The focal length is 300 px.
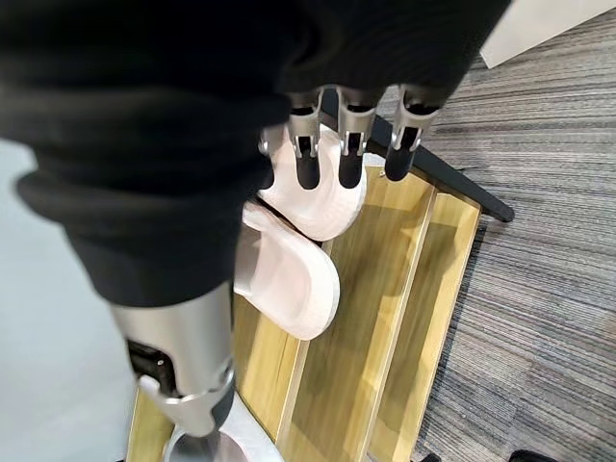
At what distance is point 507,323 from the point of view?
1.771ft

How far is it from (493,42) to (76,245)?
2.346 ft

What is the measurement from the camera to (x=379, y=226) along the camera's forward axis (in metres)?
0.449

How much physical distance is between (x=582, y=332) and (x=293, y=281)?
49.5 cm

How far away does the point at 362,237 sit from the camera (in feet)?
1.523

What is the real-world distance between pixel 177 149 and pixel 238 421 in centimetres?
36.2

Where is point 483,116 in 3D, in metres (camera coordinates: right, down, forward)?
(0.370, -0.249, 0.593)

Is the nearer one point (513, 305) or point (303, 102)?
point (303, 102)

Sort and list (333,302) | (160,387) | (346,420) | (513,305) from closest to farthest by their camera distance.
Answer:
(160,387)
(333,302)
(346,420)
(513,305)

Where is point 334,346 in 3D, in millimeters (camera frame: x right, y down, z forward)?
(64, 159, 473)

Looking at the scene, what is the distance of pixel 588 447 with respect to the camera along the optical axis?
44.5cm

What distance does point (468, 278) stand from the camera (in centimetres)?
59.5

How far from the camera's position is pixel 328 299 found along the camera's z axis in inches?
9.83

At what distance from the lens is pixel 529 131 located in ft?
1.760

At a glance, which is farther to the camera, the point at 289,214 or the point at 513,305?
the point at 513,305

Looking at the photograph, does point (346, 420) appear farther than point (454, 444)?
No

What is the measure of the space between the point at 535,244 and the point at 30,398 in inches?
30.91

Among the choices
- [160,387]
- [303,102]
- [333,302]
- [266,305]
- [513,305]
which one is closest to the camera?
[160,387]

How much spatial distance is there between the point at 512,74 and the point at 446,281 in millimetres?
403

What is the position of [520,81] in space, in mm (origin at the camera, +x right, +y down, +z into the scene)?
(413, -297, 551)

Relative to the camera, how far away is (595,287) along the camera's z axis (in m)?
0.460

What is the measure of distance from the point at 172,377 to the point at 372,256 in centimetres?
41.5

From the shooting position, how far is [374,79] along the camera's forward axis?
0.061m
